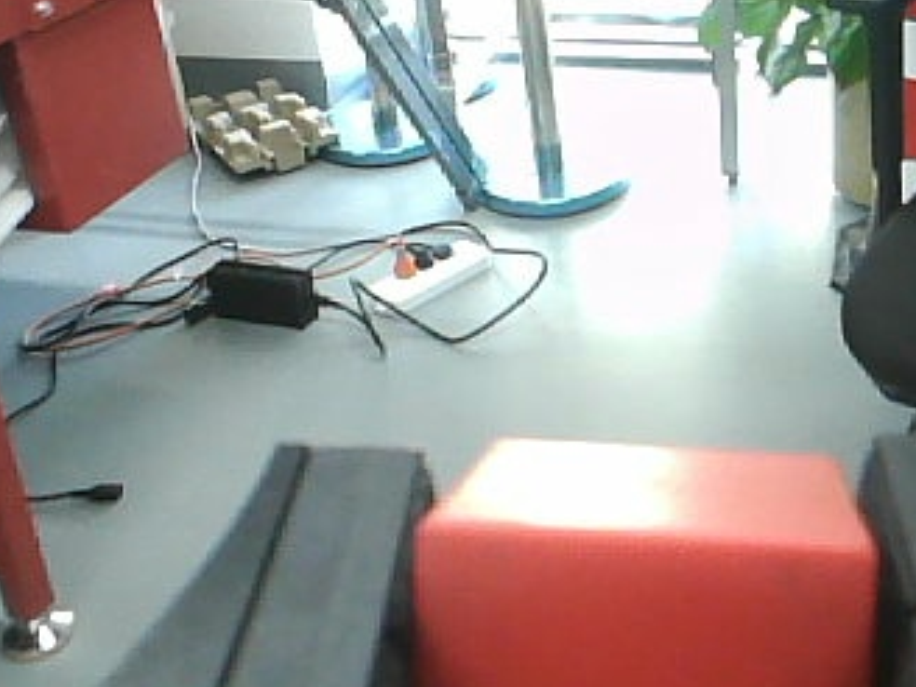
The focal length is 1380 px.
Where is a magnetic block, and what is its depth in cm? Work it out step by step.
Position in the image: (646, 618)
Edges: (418, 654), (870, 662)
Size in pixels = √((870 - 418)² + (662 - 654)²) = 452 px
Actual size ≈ 2.9 cm
Distance = focal length × actual size / size in pixels = 1380 × 2.9 / 452 = 8.9 cm
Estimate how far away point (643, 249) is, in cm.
234.3
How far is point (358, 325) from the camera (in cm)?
217.5
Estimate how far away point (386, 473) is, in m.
0.10
